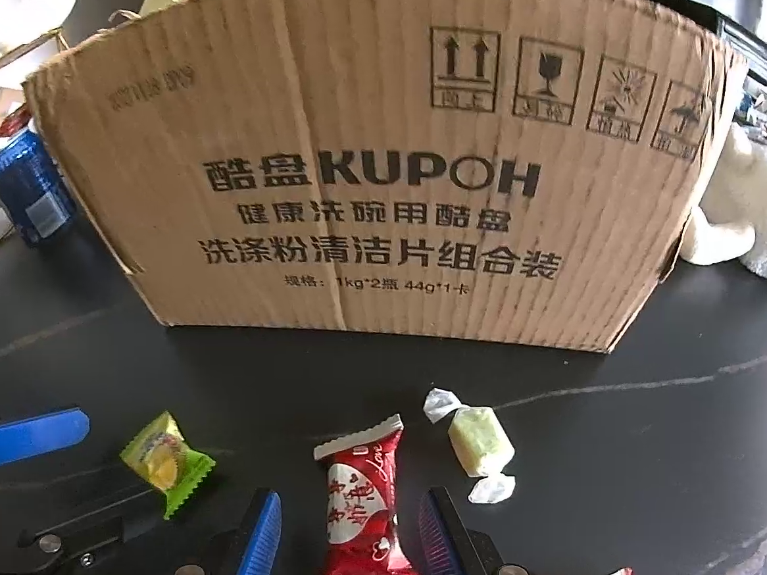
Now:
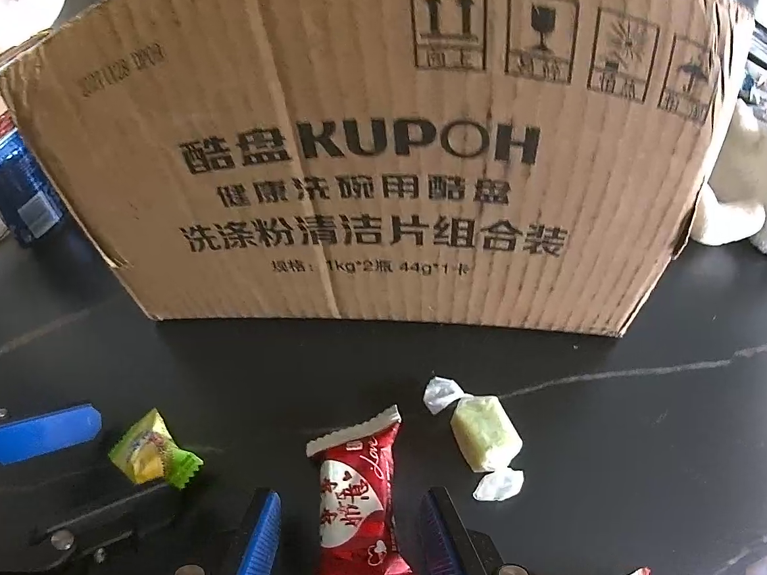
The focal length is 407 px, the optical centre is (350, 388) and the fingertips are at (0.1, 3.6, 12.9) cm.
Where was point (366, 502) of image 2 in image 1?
[371, 502]
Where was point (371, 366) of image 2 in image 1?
[375, 376]
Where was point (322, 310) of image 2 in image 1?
[329, 322]
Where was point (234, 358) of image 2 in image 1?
[244, 365]
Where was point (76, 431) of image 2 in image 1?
[64, 434]
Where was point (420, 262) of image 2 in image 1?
[424, 281]
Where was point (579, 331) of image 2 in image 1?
[569, 347]
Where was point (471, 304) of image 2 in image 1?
[470, 321]
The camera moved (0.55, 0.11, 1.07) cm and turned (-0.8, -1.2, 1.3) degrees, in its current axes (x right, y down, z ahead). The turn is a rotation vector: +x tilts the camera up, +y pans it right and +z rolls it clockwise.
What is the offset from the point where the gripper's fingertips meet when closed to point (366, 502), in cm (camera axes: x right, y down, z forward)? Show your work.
In image 1: (371, 502)
Lens distortion: small
Corrected for the turn = (371, 502) rotated by (0.8, 1.2, -1.3) degrees = (382, 495)
Parallax in x = 382 - 366 = 16 px
Pixels from centre = 382 - 350 = 32 px
Depth = (focal length * move right - pixels from centre * move ahead) / parallax = (407 * 0.55 - 32 * 1.07) / 16 = (223.85 - 34.24) / 16 = 189.61 / 16 = 11.9 cm
Right of the camera = (x - centre x) * depth / focal length = (366 - 350) * 11.9 / 407 = 0.5 cm
Down from the camera = (y - centre y) * depth / focal length = (502 - 388) * 11.9 / 407 = 3.3 cm
From the fingertips = (right, down, depth) - fingertips = (0.5, 3.3, 11.9) - (0.1, 3.6, 12.9) = (0.4, -0.3, -1.0) cm
Between the fingers? yes
